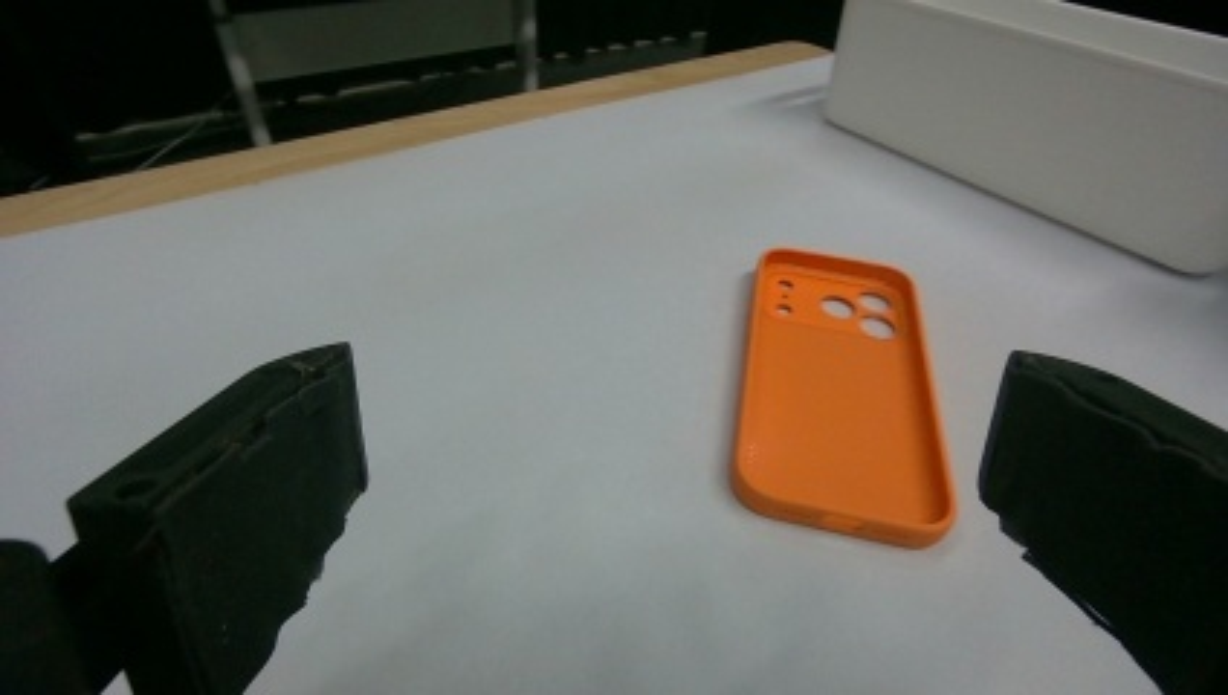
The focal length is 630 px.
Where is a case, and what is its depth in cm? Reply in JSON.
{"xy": [841, 450], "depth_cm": 23.6}
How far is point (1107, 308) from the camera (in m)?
0.318
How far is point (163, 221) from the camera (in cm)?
33.2
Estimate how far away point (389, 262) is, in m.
0.315
